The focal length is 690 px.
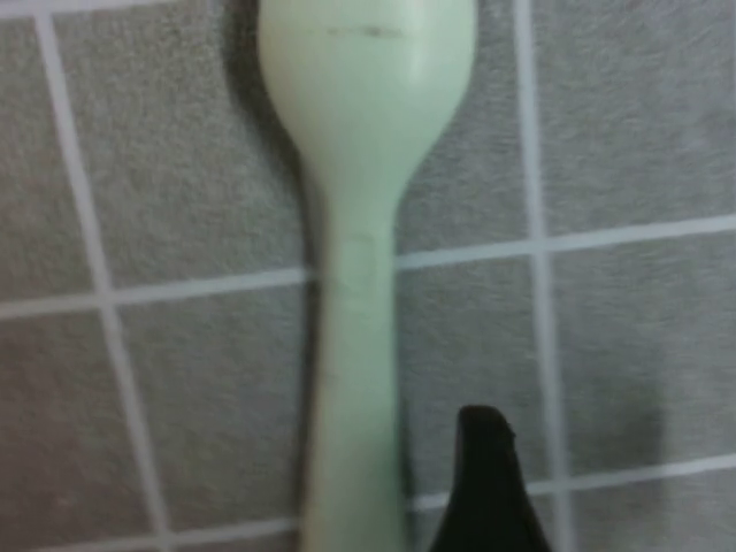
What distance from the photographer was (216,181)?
4.76 inches

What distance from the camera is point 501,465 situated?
9.0cm

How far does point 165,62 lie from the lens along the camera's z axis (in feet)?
0.380

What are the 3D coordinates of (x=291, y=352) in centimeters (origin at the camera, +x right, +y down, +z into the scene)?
(-1.4, 1.3, 12.9)

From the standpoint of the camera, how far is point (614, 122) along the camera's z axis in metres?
0.123

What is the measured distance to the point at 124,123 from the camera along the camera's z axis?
11.8cm

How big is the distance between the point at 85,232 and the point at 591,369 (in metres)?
0.096

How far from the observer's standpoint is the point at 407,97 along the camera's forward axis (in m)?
0.109

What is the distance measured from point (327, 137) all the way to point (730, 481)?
0.346 ft

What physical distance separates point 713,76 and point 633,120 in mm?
16

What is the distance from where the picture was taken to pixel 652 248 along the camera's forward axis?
129mm

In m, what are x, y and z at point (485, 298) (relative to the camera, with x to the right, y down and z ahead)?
(0.023, 0.002, 0.129)

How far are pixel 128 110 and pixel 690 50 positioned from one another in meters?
0.097

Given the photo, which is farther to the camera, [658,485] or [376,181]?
[658,485]

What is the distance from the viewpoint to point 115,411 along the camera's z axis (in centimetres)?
13.0

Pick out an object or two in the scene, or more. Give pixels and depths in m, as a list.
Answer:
- spoon (358, 265): 0.121 m
